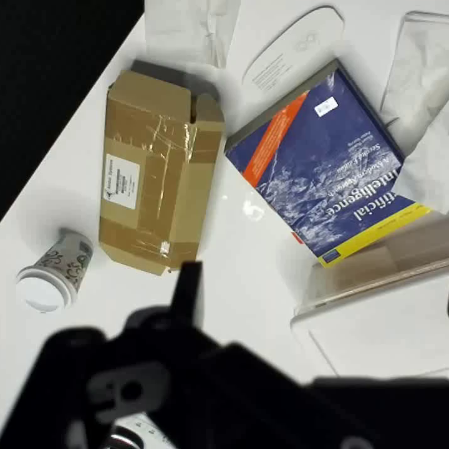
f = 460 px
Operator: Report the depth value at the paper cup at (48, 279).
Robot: 67.0 centimetres or so.
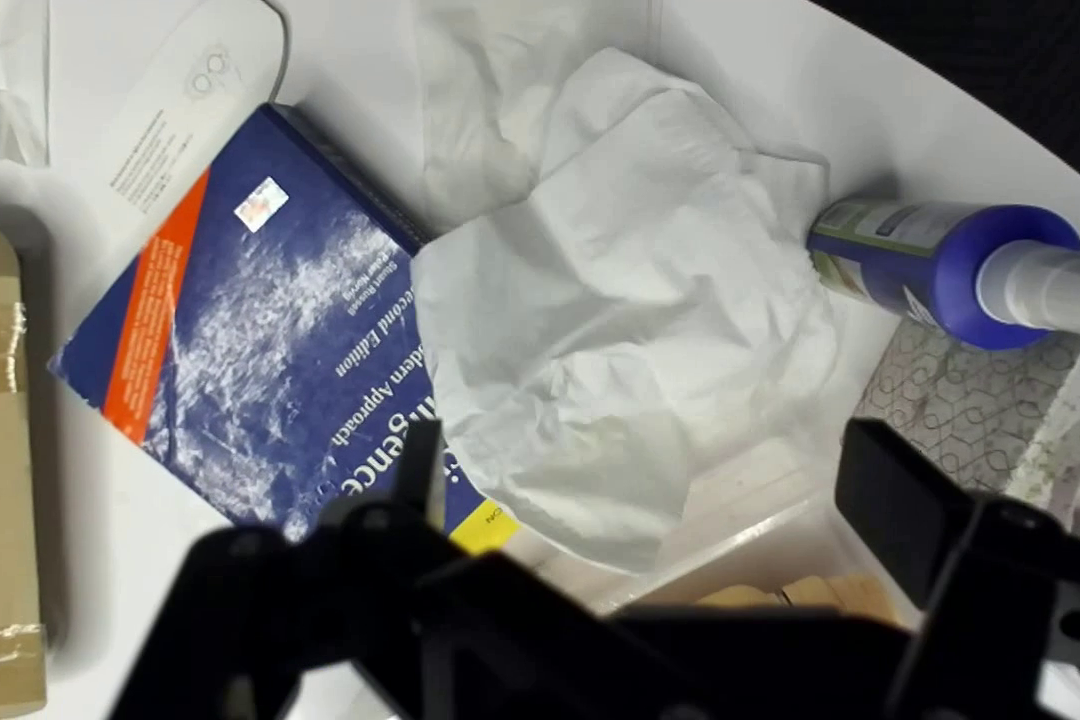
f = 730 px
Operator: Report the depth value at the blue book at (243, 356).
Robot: 37.4 centimetres or so.
